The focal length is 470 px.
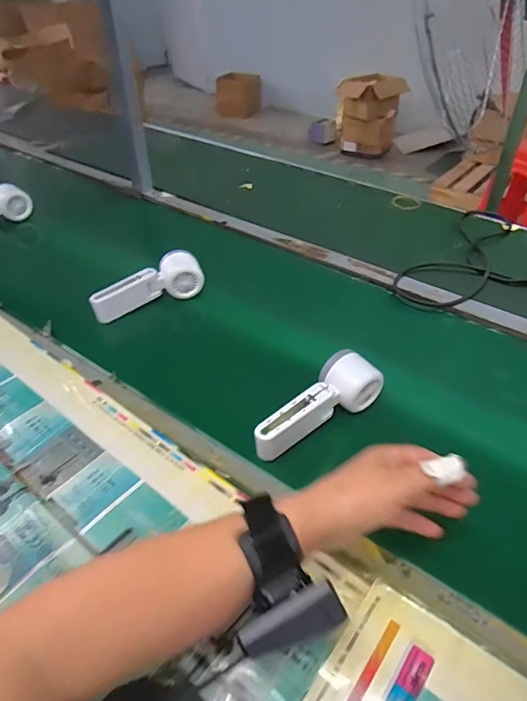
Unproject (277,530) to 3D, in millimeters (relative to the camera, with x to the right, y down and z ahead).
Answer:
(9, 117, 301)

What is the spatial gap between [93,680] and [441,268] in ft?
2.379

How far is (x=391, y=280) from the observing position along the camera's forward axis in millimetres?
759

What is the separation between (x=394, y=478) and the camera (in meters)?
0.323

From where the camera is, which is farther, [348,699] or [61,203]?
[61,203]

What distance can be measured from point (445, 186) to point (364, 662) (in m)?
2.754

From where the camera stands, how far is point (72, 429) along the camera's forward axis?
1.698 ft

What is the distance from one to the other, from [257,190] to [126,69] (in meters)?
0.326

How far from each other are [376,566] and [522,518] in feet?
0.683

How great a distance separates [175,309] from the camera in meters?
0.733

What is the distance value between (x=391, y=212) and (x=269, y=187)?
0.886ft

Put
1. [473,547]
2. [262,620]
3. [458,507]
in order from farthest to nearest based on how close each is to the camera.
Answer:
[473,547], [458,507], [262,620]

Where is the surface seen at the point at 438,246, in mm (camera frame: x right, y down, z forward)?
(356, -211, 955)

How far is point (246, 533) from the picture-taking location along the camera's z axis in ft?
0.989

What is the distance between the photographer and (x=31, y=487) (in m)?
0.465

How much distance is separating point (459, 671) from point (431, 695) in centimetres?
2.8

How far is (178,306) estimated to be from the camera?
736 millimetres

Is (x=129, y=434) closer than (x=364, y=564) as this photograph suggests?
No

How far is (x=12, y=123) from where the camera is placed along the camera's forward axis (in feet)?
4.698

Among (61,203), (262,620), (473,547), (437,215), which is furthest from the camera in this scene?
(61,203)

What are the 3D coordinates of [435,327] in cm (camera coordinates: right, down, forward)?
(24.6, -3.2, 66.7)

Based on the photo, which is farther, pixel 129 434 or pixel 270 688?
pixel 129 434

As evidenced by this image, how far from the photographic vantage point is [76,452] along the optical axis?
497 mm
